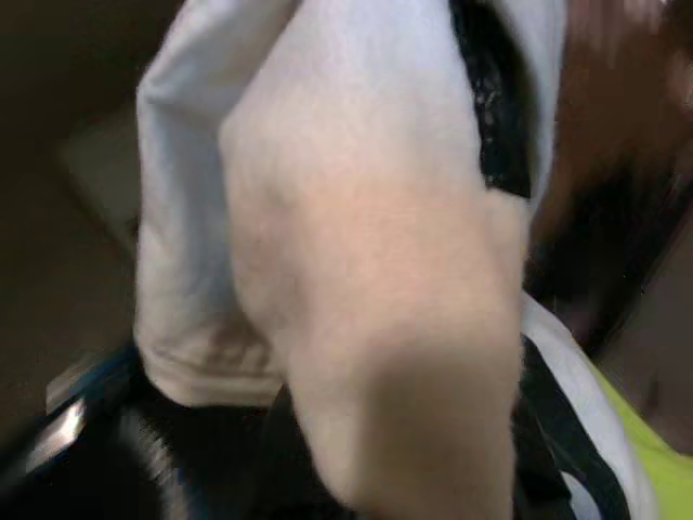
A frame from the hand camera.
Question: Give an estimate of the distance between the cloth seen at x=357, y=271 and the spot at pixel x=391, y=57.
Answer: 0.028 m

Question: Give an estimate of the distance between the spot at pixel x=367, y=386 and the spot at pixel x=296, y=468.
Answer: 0.016 m

Question: Give an estimate of the distance between the spot at pixel x=358, y=119 and the spot at pixel x=278, y=237.
Answer: 0.019 m

Question: Give an estimate of the distance between the spot at pixel x=368, y=152 and the spot at pixel x=341, y=259.
Answer: 0.014 m

